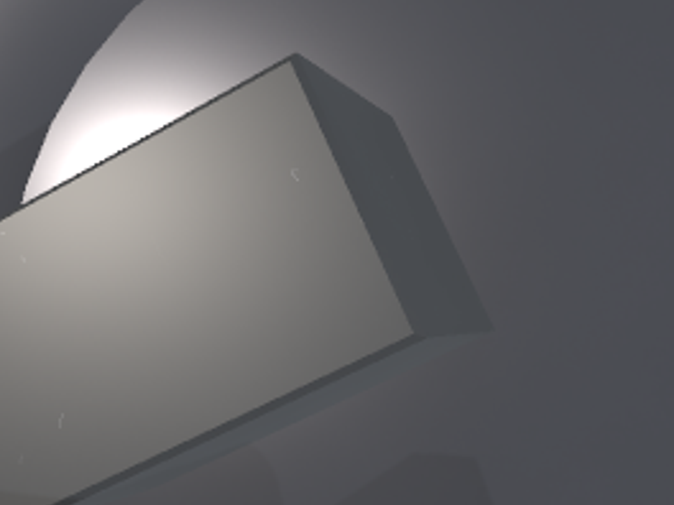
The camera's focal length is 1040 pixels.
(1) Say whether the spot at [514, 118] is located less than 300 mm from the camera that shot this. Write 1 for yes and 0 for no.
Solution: 1
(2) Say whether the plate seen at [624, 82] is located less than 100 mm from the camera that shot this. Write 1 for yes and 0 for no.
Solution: 0
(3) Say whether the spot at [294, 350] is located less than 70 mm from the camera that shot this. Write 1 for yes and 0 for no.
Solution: 0
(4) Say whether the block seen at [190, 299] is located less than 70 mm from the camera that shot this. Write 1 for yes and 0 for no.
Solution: 0
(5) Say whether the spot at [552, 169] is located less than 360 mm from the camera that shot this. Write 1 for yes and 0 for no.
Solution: 1
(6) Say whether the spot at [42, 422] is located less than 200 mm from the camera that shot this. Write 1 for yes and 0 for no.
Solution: 1
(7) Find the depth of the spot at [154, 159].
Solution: 114 mm
